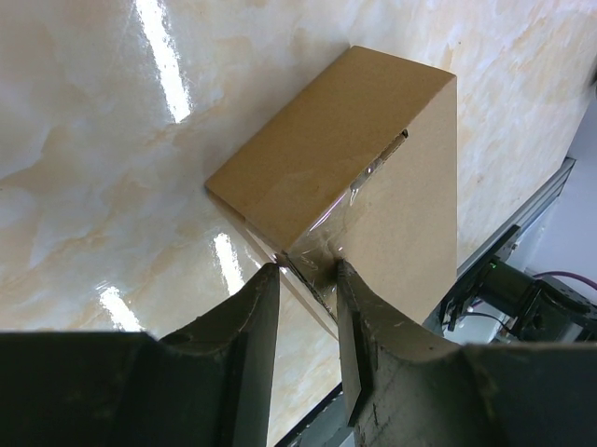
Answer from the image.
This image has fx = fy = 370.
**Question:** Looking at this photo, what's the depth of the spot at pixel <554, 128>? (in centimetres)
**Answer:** 46.5

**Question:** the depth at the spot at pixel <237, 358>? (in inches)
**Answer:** 2.5

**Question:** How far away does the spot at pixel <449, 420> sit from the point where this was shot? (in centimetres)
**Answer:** 3.7

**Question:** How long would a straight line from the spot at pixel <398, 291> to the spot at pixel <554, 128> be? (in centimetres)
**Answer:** 41.9

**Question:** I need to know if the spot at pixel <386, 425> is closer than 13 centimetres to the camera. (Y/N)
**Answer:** Y.

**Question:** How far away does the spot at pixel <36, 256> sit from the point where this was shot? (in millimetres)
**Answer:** 113

